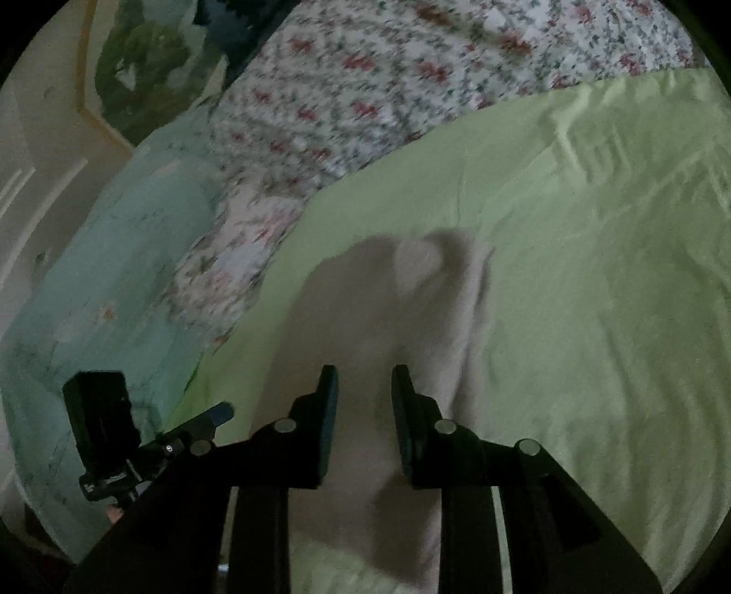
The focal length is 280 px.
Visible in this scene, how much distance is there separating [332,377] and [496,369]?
12.7 centimetres

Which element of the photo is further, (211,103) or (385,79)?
(211,103)

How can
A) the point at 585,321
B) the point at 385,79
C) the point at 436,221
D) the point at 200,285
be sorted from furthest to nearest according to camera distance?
the point at 200,285, the point at 385,79, the point at 436,221, the point at 585,321

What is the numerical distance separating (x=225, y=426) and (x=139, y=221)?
1.617 feet

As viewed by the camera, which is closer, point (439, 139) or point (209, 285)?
point (439, 139)

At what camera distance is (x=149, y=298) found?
1.706 feet

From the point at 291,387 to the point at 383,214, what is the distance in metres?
0.269

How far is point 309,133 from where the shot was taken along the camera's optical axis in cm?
45.9

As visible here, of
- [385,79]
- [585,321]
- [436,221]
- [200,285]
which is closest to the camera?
[585,321]

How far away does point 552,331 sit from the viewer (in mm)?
169

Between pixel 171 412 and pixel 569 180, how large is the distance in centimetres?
81.1

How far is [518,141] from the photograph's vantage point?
0.879 ft

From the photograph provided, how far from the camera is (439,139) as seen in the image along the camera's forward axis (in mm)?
374

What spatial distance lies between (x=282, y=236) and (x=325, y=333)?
0.427 metres

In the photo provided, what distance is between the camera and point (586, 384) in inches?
5.15

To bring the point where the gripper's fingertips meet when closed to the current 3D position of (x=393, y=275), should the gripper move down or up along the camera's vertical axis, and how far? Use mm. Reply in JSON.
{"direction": "up", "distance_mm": 56}

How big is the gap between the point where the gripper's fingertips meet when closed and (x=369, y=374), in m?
0.061

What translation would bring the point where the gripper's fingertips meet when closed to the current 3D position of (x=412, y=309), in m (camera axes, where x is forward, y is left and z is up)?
(0.068, -0.034, 0.030)

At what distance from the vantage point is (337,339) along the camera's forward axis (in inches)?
9.12

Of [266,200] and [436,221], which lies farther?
[266,200]

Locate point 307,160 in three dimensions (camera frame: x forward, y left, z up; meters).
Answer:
(0.542, 0.118, 0.300)

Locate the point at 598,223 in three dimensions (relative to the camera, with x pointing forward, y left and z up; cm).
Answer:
(17.7, -21.0, 6.9)

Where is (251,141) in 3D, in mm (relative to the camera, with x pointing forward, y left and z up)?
(535, 257, 365)

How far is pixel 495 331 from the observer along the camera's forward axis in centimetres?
19.8

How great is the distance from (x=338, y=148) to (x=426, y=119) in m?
0.190

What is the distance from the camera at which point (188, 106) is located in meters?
0.700

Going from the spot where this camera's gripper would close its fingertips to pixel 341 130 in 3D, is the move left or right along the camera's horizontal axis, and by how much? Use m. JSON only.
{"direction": "left", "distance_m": 0.042}
